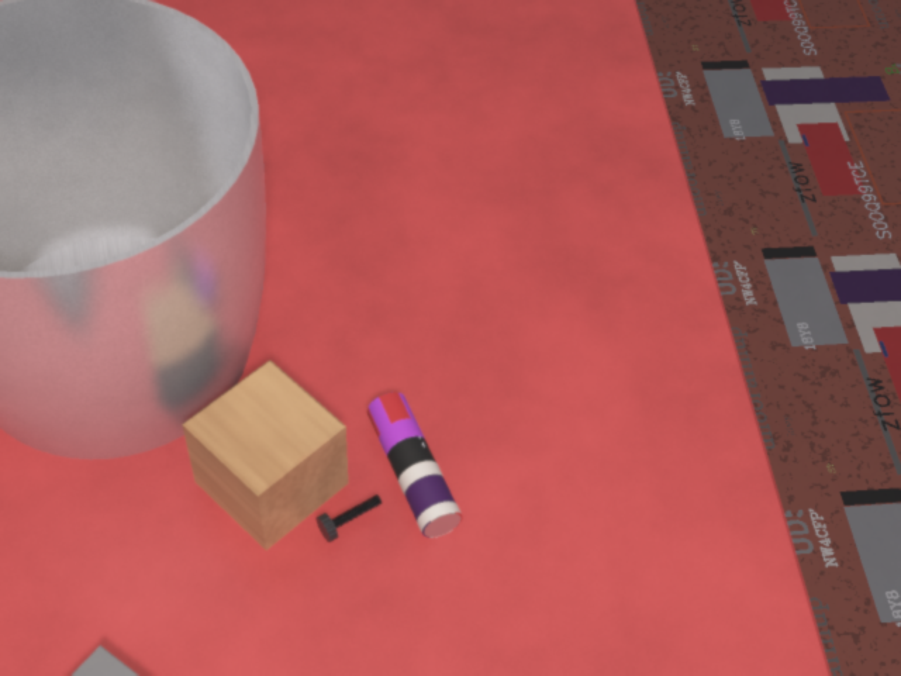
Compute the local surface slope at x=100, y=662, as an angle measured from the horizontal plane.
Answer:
0°
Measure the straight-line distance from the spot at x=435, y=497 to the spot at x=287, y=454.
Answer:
2.6 inches
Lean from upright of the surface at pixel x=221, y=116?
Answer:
2°
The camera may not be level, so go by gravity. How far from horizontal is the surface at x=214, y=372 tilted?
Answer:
81°
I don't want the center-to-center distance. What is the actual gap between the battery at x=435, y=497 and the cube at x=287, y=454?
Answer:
0.7 inches
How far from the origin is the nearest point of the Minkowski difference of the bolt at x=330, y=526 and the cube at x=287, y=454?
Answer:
0.2 inches
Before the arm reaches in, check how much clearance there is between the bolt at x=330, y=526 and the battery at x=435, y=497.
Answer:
0.4 inches
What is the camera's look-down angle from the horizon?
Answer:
52°
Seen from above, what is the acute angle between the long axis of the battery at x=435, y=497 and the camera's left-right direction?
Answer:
67°
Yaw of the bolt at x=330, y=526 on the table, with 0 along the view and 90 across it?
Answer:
53°
